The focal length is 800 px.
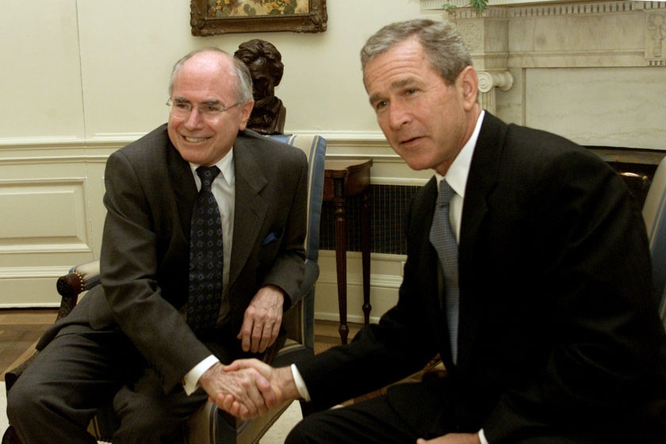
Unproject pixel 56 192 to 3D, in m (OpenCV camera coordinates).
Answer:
(-1.59, -0.17, 4.63)

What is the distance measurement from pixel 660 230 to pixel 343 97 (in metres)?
2.50

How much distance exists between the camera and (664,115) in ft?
11.5

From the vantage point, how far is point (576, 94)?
3707mm

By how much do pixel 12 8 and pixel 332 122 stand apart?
193 cm

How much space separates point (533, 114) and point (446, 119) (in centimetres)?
223

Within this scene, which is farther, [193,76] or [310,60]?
[310,60]

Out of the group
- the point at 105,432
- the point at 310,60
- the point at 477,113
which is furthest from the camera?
the point at 310,60

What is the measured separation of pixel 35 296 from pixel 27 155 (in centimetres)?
83

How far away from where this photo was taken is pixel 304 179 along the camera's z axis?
8.61ft

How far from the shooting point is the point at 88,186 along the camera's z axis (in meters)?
4.61

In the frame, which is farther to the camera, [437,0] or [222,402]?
[437,0]

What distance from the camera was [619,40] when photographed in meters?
3.48

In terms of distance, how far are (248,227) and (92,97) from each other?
250 cm

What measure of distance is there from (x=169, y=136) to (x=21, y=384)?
2.73 feet

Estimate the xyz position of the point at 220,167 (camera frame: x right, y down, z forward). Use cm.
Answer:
(-35, -17, 248)

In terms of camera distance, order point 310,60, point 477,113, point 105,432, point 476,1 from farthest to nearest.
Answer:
point 310,60
point 476,1
point 105,432
point 477,113

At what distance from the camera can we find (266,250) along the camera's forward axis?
2.51 metres

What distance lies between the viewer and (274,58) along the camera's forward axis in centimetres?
377

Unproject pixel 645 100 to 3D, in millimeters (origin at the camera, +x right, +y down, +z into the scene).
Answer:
(1375, -535, 3535)

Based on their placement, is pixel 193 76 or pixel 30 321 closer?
pixel 193 76

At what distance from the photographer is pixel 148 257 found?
231 centimetres

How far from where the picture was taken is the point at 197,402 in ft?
7.27
